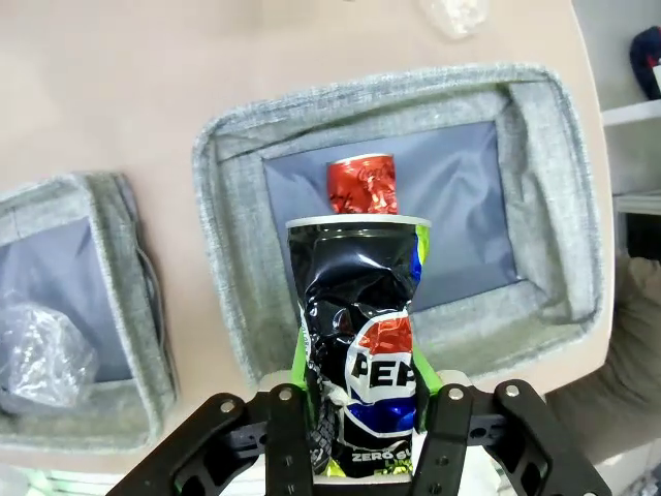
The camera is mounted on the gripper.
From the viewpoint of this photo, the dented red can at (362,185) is 25.8 cm away.
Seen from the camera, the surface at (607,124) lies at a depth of 115.7 cm.
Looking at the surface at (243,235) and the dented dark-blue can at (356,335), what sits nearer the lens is the dented dark-blue can at (356,335).
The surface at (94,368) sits 28.8 cm from the camera.
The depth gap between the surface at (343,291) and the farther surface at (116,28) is 15.2 cm.
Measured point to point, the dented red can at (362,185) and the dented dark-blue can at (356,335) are 16.5 cm apart.
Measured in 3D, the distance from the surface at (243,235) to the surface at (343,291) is 19.7 cm.
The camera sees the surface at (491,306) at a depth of 32.5 cm.
